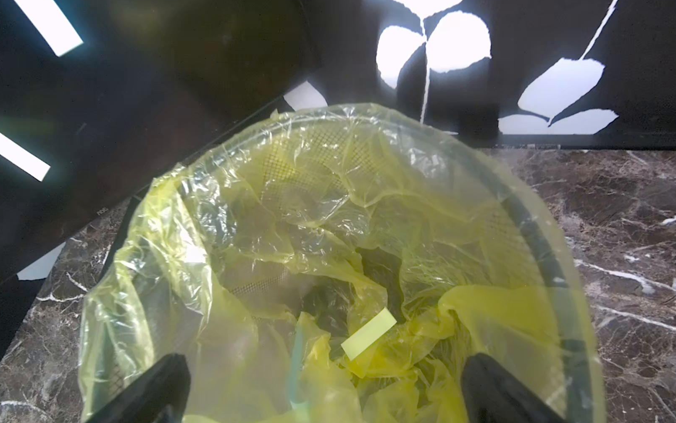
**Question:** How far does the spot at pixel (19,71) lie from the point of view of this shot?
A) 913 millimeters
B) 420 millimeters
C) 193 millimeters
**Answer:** C) 193 millimeters

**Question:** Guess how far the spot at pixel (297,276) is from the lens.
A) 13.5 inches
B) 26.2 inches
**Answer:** A) 13.5 inches

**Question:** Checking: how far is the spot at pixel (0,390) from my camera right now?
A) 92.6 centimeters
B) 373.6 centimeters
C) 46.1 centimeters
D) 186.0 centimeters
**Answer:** C) 46.1 centimeters

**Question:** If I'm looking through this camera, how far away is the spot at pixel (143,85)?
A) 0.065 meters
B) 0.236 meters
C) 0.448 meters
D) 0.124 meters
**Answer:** B) 0.236 meters

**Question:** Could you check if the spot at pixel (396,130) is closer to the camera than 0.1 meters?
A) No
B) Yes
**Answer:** A) No

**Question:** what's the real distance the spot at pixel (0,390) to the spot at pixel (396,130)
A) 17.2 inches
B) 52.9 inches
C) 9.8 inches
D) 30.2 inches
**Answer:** D) 30.2 inches

